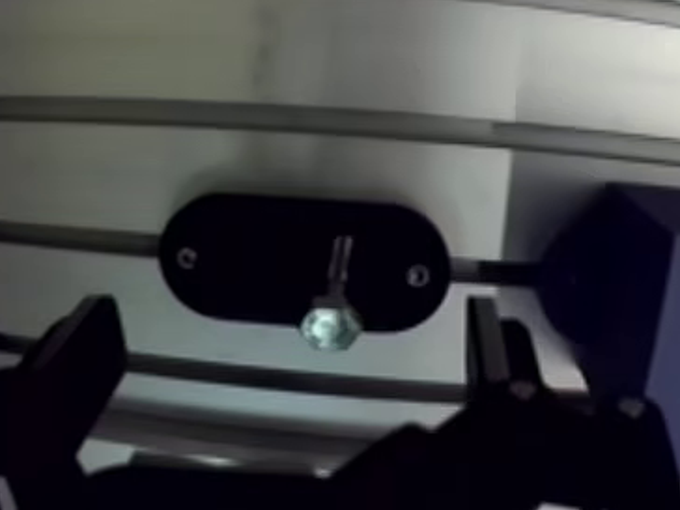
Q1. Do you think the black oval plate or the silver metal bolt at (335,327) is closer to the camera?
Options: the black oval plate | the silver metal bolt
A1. the silver metal bolt

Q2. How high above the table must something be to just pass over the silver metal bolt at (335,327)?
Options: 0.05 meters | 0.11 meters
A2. 0.05 meters

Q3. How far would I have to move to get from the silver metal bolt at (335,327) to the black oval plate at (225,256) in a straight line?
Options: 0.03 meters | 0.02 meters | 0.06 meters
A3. 0.06 meters

